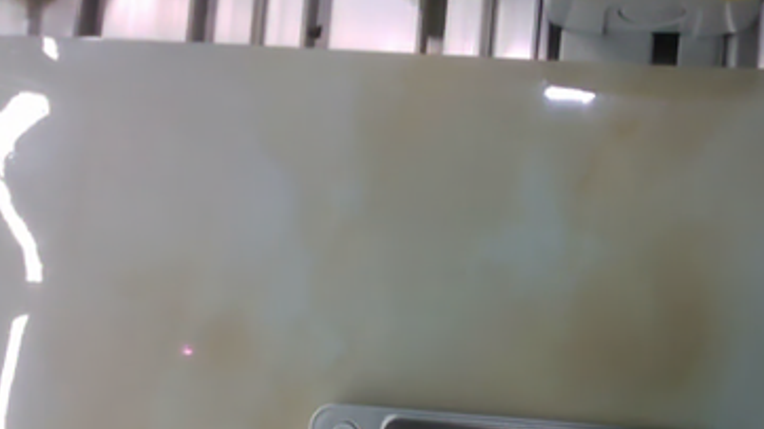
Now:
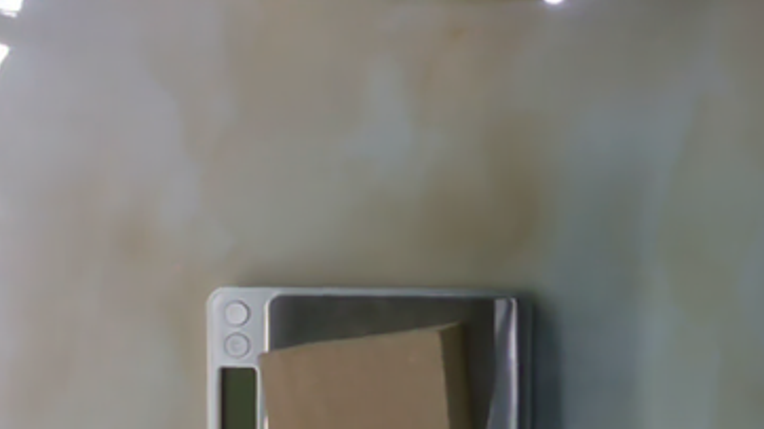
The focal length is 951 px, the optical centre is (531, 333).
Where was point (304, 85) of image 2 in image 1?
[442, 174]
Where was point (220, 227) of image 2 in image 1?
[326, 332]
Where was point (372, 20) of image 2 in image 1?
[527, 105]
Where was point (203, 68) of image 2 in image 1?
[324, 146]
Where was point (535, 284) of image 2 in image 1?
[699, 427]
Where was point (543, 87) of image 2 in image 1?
[723, 196]
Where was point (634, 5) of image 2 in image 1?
out of view
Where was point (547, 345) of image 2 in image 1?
out of view
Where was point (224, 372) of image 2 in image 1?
out of view
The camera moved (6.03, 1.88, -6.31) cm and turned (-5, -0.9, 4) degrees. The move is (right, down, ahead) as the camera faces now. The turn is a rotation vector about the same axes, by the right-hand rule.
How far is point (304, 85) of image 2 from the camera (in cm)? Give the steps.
Match in image 1: (442, 174)
Lens distortion: small
With the camera's turn undone = (442, 174) rotated by (5, 0.9, -4) degrees = (442, 94)
Parallax in x = 442 - 304 = 138 px
Pixels from centre = 442 - 531 = -89 px
Depth = (focal length * move right - pixels from centre * move ahead) / parallax = (951 * 6.03 - (-89) * (-6.31)) / 138 = (5734.53 - 561.59) / 138 = 5172.94 / 138 = 37.5 cm
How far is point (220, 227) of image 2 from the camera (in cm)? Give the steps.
Match in image 1: (326, 332)
Lens distortion: small
With the camera's turn undone = (326, 332) rotated by (5, 0.9, -4) degrees = (338, 263)
Parallax in x = 338 - 220 = 118 px
Pixels from centre = 338 - 531 = -193 px
Depth = (focal length * move right - pixels from centre * move ahead) / parallax = (951 * 6.03 - (-193) * (-6.31)) / 118 = (5734.53 - 1217.83) / 118 = 4516.7 / 118 = 38.3 cm
